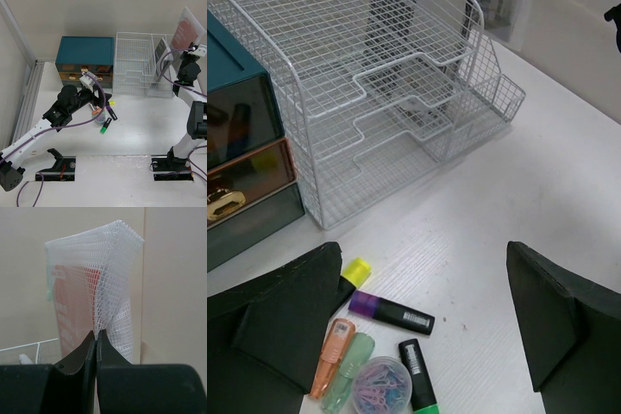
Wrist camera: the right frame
Q: Is the yellow-capped highlighter located at (356, 273) located at the right of the gripper, in this picture? Format: JSON
A: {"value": false}
Q: Sideways distance, fingertips to the purple marker located at (390, 312)? Give it in m. A rough figure will do. Format: JSON Count right as positive.
A: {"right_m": -0.05}
Q: For alignment with the green highlighter located at (417, 375), is a left correction of the hand required? Format: JSON
A: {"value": true}
Q: Would a 0.16 m advance of the TCP along its approach vector fall short of the purple marker located at (390, 312)? Format: JSON
A: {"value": false}
